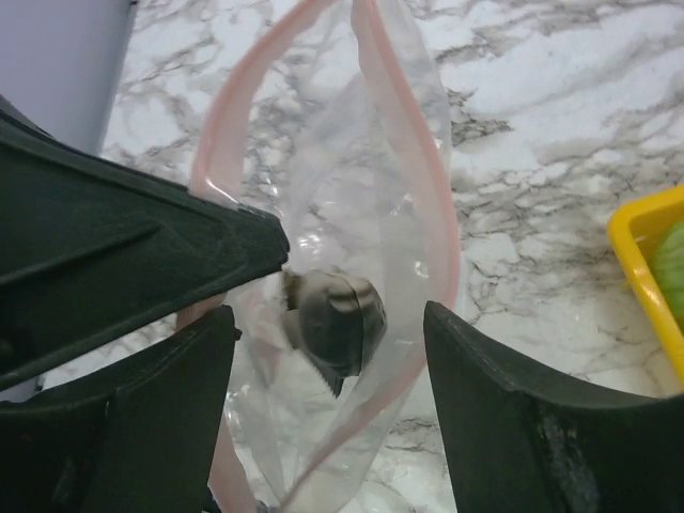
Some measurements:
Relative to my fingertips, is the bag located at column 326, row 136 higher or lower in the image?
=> Higher
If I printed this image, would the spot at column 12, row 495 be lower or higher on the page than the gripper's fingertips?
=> Lower
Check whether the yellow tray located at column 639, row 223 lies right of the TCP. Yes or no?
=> Yes
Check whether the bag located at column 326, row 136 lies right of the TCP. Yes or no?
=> No
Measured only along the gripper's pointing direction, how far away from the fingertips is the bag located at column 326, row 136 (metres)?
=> 0.318 metres
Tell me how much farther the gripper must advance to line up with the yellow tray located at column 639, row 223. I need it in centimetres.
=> 12.0 centimetres
